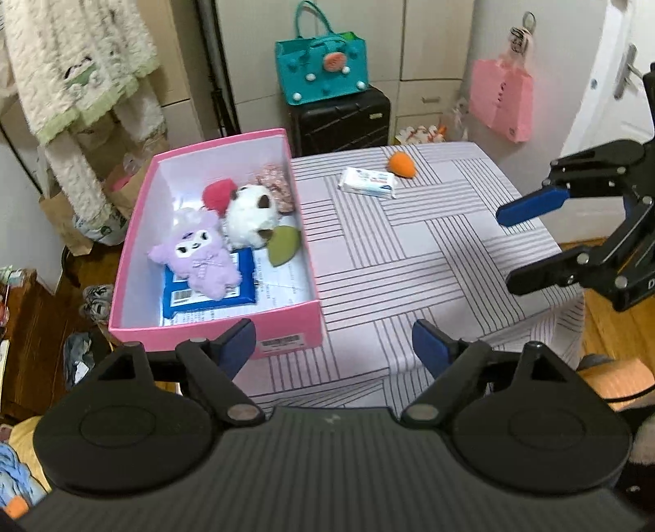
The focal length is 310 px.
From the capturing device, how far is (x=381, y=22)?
0.910 m

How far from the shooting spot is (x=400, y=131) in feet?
4.467

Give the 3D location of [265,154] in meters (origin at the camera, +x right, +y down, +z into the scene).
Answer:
(-0.098, -0.148, 0.435)

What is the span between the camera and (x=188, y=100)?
1.045 m

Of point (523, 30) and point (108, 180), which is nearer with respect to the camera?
point (523, 30)

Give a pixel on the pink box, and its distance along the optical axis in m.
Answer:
[295,323], 0.264 m

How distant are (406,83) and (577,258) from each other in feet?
4.224

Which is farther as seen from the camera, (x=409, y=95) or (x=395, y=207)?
(x=409, y=95)

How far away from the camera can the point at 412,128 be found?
1.366 metres

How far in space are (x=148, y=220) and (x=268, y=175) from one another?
0.178 m

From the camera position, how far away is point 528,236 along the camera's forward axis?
0.426m

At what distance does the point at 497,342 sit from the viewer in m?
0.340

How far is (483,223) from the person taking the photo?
17.51 inches

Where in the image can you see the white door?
(606, 61)

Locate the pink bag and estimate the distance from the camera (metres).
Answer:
(502, 98), 0.909 metres

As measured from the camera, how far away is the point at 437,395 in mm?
67

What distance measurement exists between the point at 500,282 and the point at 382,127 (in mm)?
844

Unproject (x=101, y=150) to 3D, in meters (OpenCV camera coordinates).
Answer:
(-1.013, -0.453, 1.014)

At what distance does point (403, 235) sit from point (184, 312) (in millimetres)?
316

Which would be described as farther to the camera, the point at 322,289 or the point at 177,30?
the point at 177,30
